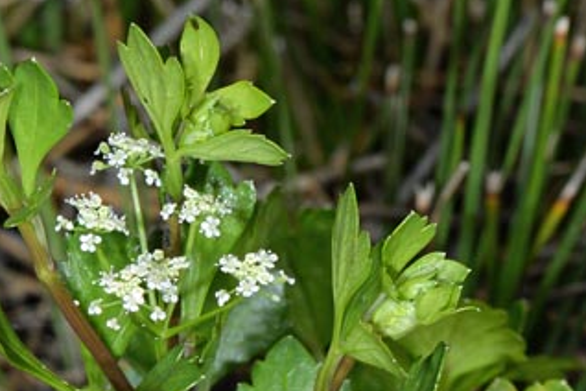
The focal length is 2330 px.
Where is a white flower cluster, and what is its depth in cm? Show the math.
Position in the image: (142, 286)
Opposite edges: (89, 310), (188, 264)
Size in the image = sqrt((188 - 89)^2 + (310 - 264)^2) = 109 px
Real size: about 2.0 cm
Distance = focal length * real size / size in the image = 2330 * 2.0 / 109 = 42.8 cm
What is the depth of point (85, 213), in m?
0.427
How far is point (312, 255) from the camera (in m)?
0.518
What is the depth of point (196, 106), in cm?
42.3
